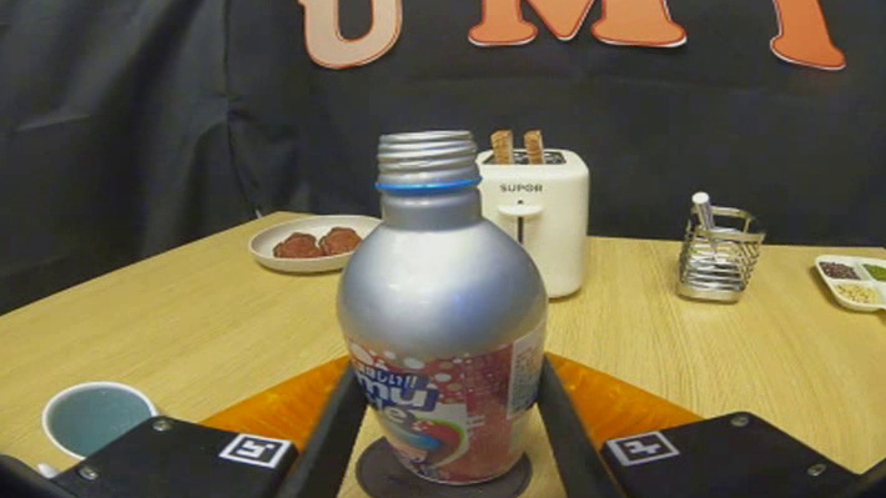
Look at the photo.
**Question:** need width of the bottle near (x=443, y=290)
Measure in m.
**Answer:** Around 0.061 m, I'd say.

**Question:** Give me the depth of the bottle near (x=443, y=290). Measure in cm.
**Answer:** 10.4 cm, roughly.

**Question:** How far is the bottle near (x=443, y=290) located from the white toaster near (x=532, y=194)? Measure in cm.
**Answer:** Straight line: 29.8 cm.

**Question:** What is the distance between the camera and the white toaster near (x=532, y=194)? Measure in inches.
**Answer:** 15.1 in, roughly.

